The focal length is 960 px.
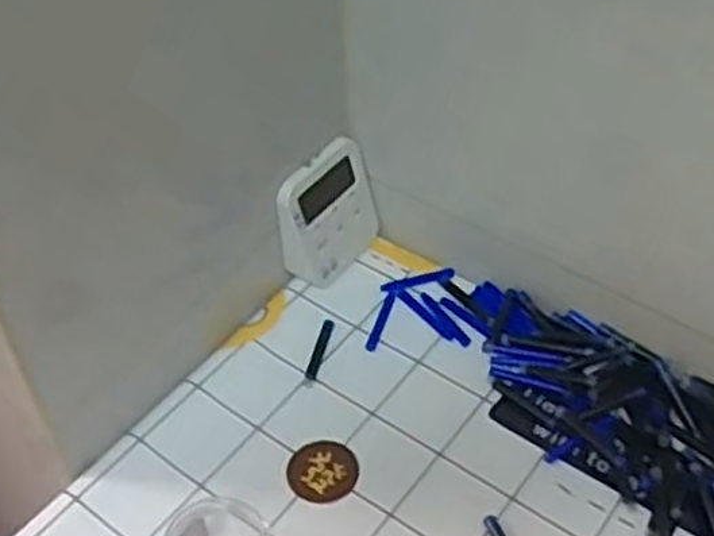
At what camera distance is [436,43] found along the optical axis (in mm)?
579

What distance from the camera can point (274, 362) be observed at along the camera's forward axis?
59.4 cm

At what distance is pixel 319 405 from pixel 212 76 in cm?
20.2

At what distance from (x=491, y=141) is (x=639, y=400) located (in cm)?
18.0

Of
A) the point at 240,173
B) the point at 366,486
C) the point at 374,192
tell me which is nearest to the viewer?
the point at 366,486

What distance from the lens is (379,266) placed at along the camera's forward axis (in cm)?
65.8

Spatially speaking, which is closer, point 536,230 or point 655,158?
point 655,158

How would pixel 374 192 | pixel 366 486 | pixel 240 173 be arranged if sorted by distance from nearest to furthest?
pixel 366 486
pixel 240 173
pixel 374 192

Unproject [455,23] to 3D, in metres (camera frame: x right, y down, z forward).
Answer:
(0.058, -0.143, 0.565)

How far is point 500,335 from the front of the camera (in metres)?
0.601

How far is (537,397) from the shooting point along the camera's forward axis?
1.877 ft

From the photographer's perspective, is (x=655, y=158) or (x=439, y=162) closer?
(x=655, y=158)

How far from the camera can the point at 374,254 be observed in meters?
0.665

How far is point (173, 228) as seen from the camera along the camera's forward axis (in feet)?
1.879

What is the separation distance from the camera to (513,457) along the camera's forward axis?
545mm

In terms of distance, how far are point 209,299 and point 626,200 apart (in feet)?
0.852

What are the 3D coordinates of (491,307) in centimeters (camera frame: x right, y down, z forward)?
(8.8, 2.5, 62.1)

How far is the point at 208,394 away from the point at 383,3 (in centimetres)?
25.7

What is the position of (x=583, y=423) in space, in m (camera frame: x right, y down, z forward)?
(0.132, 0.091, 0.556)

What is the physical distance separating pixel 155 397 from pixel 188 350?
0.118ft

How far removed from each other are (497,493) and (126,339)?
0.759ft

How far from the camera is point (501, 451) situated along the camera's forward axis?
54.8 cm

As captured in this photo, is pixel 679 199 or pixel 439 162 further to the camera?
pixel 439 162
